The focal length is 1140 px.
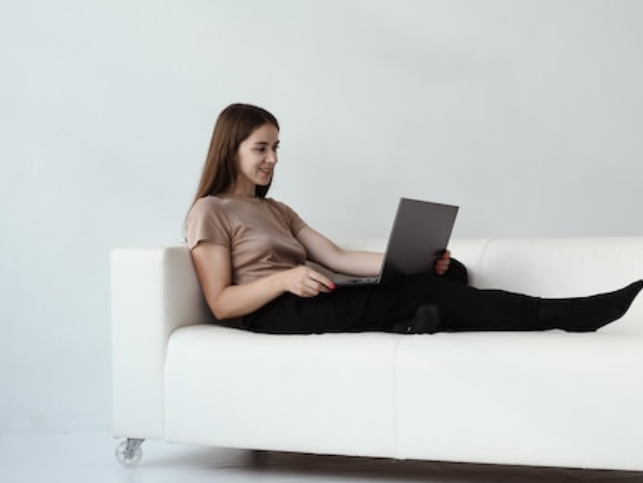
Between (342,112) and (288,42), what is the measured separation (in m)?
0.33

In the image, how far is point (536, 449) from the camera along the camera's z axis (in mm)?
2801

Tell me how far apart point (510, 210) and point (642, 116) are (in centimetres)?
58

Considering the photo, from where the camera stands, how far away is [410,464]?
3345mm

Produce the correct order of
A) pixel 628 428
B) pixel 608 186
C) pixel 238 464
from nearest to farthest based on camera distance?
1. pixel 628 428
2. pixel 238 464
3. pixel 608 186

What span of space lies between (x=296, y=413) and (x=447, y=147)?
1479 mm

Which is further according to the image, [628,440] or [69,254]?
[69,254]

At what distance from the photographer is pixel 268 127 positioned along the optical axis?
3.52 metres

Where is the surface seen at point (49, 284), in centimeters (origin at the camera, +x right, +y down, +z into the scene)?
(-100, 16, 420)

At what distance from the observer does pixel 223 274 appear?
3.38 m

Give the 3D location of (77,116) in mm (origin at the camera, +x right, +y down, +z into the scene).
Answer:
(-899, -460, 4222)

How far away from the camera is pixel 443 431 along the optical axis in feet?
9.49

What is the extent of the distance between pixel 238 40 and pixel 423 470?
1.82 m

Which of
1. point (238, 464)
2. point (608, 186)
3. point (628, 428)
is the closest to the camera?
point (628, 428)

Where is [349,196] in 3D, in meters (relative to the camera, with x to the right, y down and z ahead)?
(0.10, -0.16, 4.21)

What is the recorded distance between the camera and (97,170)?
4225 mm

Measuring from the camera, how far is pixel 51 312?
4.21 meters

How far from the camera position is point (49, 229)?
165 inches

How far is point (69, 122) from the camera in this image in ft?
13.8

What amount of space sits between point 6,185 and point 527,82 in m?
1.94

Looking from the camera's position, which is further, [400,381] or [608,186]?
[608,186]

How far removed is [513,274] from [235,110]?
992 mm

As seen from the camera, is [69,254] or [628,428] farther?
[69,254]
